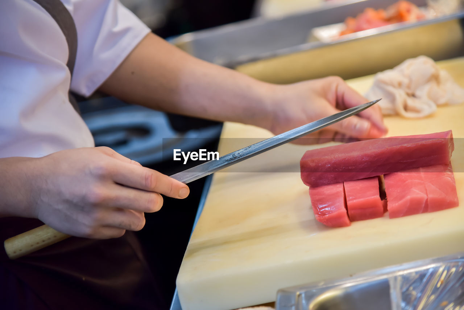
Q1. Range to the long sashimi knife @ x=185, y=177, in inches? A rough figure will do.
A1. 24 in or so.

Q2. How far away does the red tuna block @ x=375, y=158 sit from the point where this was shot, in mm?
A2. 619 mm from the camera.

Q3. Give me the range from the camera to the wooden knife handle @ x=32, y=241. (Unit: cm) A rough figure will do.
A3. Estimated at 59 cm.

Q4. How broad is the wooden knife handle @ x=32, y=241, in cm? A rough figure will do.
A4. About 2 cm across.

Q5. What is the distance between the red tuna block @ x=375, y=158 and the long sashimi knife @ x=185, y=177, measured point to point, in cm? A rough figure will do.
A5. Around 20 cm.

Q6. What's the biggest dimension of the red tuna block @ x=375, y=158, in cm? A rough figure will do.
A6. I'd guess 16 cm.

